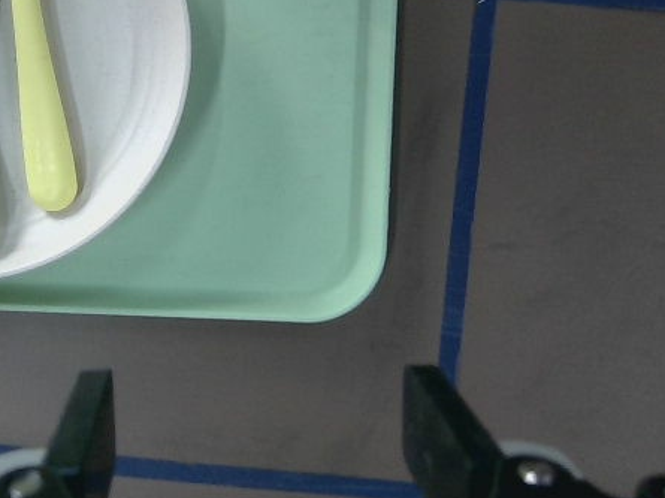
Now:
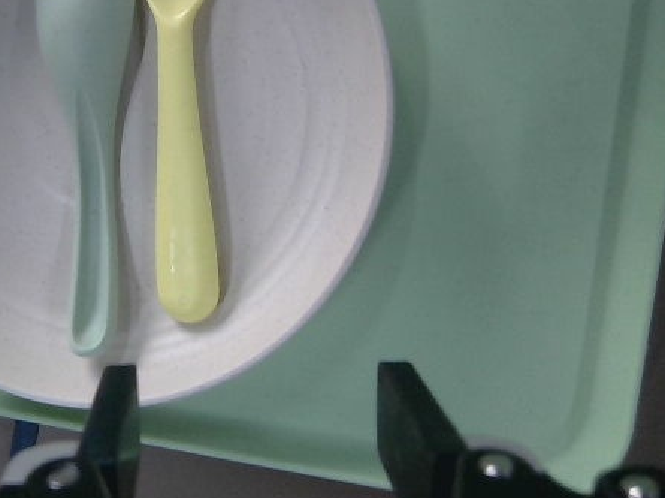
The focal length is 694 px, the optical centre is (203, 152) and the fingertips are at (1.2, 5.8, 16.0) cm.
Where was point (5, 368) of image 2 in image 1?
out of view
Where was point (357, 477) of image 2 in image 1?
[199, 314]
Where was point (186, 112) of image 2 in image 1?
[38, 47]
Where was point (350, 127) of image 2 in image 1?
[165, 50]
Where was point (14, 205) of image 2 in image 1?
out of view
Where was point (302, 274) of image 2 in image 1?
[138, 163]
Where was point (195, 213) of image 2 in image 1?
[53, 124]
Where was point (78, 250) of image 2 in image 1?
out of view
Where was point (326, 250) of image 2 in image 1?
[154, 143]
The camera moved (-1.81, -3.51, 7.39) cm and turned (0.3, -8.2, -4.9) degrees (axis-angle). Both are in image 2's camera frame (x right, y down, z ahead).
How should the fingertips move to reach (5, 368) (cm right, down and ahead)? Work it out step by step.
In image 1: out of view, so can't triangulate
Estimated depth ~ 23.9 cm
Right of the camera = (x - centre x) * depth / focal length = (5 - 203) * 23.9 / 694 = -6.8 cm
Down from the camera = (y - centre y) * depth / focal length = (368 - 152) * 23.9 / 694 = 7.4 cm
Offset = (right, down, depth) - fingertips = (-6.8, 7.4, 23.9) - (1.2, 5.8, 16.0) = (-8.0, 1.6, 7.9) cm
If I closed now, would that point be between the fingertips? no
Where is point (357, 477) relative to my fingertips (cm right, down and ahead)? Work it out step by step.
In image 1: (199, 314)
Lens distortion: small
With the camera's turn undone = (199, 314) rotated by (-0.3, 8.2, 4.9) degrees = (285, 322)
Parallax in y = 322 - 477 = -155 px
Pixels from centre = 322 - 152 = 170 px
Depth = (focal length * move down - pixels from centre * move ahead) / parallax = (694 * (-3.51) - 170 * 7.39) / (-155) = (-2435.94 - 1256.3) / (-155) = -3692.24 / (-155) = 23.8 cm
Right of the camera = (x - centre x) * depth / focal length = (357 - 203) * 23.8 / 694 = 5.3 cm
Down from the camera = (y - centre y) * depth / focal length = (477 - 152) * 23.8 / 694 = 11.1 cm
Offset = (right, down, depth) - fingertips = (5.3, 11.1, 23.8) - (1.2, 5.8, 16.0) = (4.1, 5.3, 7.8) cm
If I closed now, would that point be between the fingertips? no
